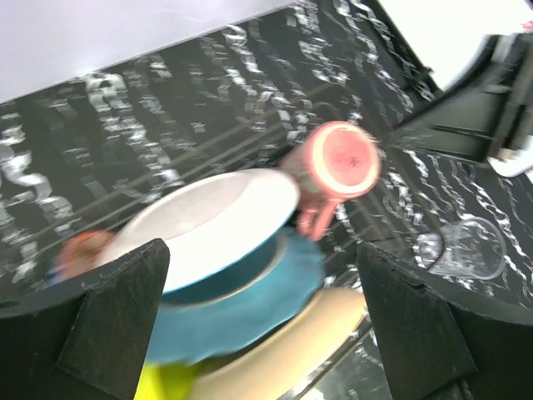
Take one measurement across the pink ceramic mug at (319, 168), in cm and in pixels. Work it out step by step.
Actual span ≈ 8.3 cm
Opposite edges: (297, 146), (349, 199)
Apparent span = √((349 − 297)² + (199 − 146)²) = 74 px
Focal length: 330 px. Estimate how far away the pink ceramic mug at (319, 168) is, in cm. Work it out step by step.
Depth = focal length × actual span ÷ apparent span = 330 × 8.3 ÷ 74 = 37.0 cm
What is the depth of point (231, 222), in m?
0.255
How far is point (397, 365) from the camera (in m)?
0.103
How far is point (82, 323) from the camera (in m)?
0.079
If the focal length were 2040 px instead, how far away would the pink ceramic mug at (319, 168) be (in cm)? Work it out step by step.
Depth = focal length × actual span ÷ apparent span = 2040 × 8.3 ÷ 74 = 228.8 cm
